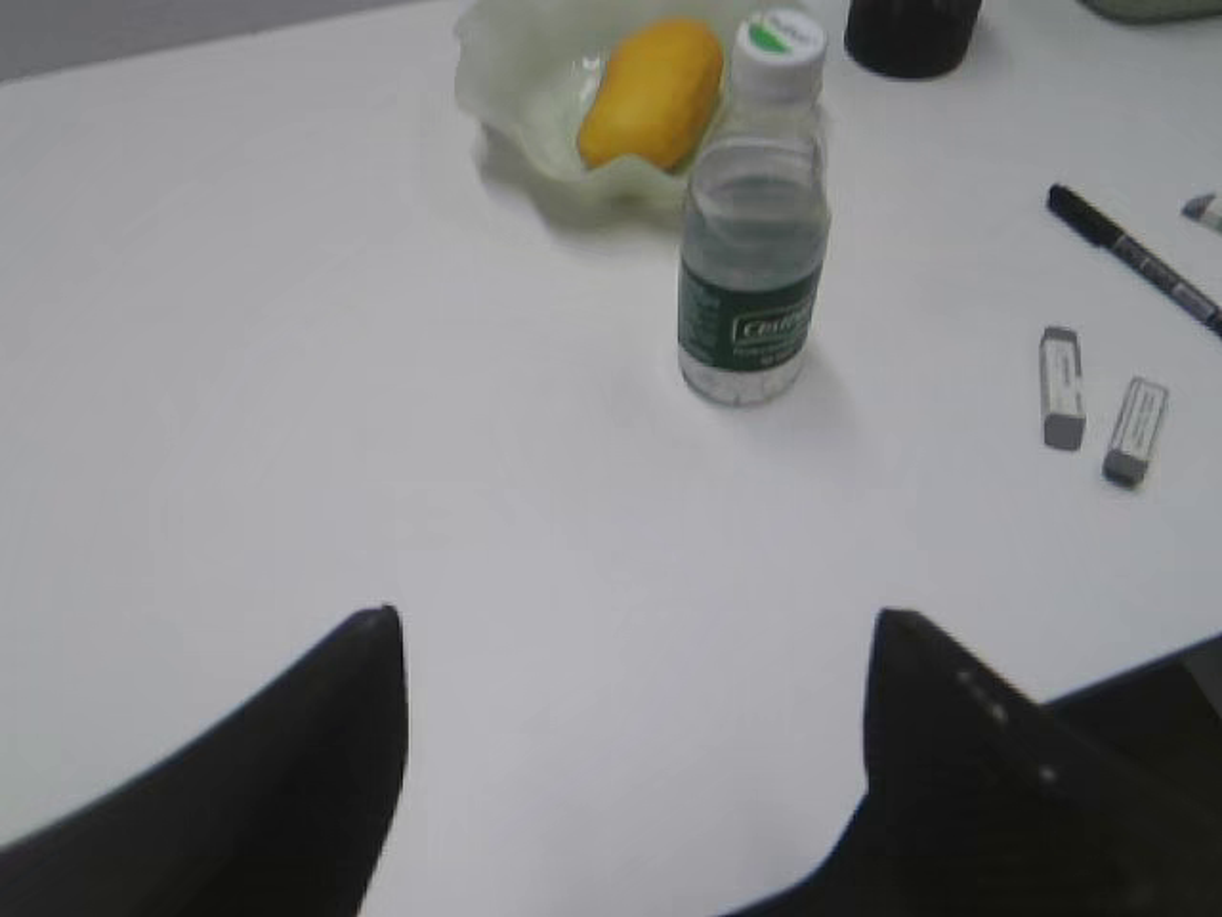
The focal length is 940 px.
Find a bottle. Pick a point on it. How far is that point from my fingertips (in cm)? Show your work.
Where the fingertips would meet: pixel (628, 672), depth ≈ 12.0 cm
Bottle: pixel (755, 230), depth ≈ 35.5 cm
Forward = object depth − fingertip depth = 35.5 − 12.0 = 23.5 cm
Right of the fingertips ≈ 5.2 cm
Down from the fingertips ≈ -10.5 cm
Total distance = √(forward² + right² + down²) = √(23.5² + 5.2² + (-10.5)²) = 26.3 cm
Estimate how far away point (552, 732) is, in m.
0.343
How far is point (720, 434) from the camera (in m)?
0.424
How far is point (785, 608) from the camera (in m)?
0.372
